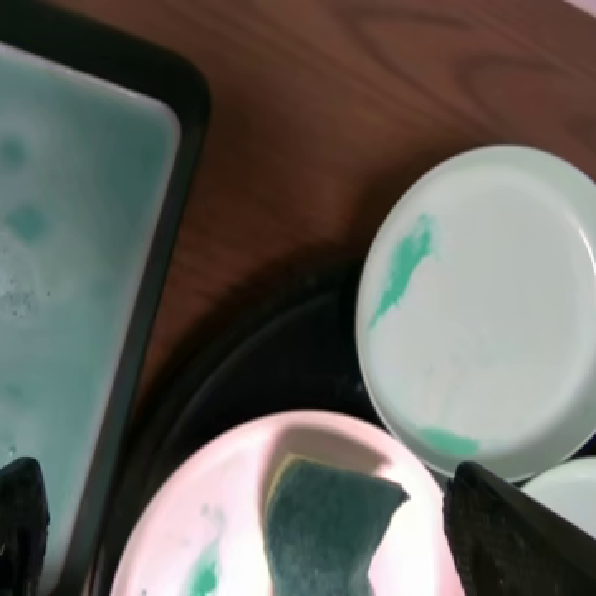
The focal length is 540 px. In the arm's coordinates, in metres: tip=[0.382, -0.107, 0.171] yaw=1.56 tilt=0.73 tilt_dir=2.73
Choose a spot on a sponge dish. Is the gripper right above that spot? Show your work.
Sponge dish: at (182, 197)
Where the gripper would land: (125, 438)
Gap right in the picture ≈ 0.022 m
Gap up in the picture ≈ 0.121 m
Picture right, in the arm's axes = (cos(yaw), sin(yaw)) = (cos(1.56), sin(1.56)) = (0.011, 1.000)
Picture up, in the arm's axes = (-sin(yaw), cos(yaw)) = (-1.000, 0.011)
Move = gap right * picture right + gap up * picture up = 0.022 * (0.011, 1.000) + 0.121 * (-1.000, 0.011) = (-0.121, 0.023) m
Target = tip + move = (0.382, -0.107) + (-0.121, 0.023) = (0.261, -0.084) m
Distance to move = sqrt((-0.121)^2 + 0.023^2) = 0.123 m
Lined up (within 0.02 m)? 0.123 >= 0.02, so no
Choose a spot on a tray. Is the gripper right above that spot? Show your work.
Tray: at (244, 368)
Where the gripper would land: (125, 438)
Gap right in the picture ≈ 0.059 m
Gap up in the picture ≈ 0.036 m
Picture right, in the arm's axes = (cos(yaw), sin(yaw)) = (cos(1.56), sin(1.56)) = (0.011, 1.000)
Picture up, in the arm's axes = (-sin(yaw), cos(yaw)) = (-1.000, 0.011)
Move = gap right * picture right + gap up * picture up = 0.059 * (0.011, 1.000) + 0.036 * (-1.000, 0.011) = (-0.035, 0.059) m
Target = tip + move = (0.382, -0.107) + (-0.035, 0.059) = (0.347, -0.048) m
Distance to move = sqrt((-0.035)^2 + 0.059^2) = 0.069 m
Lined up (within 0.02 m)? 0.069 >= 0.02, so no
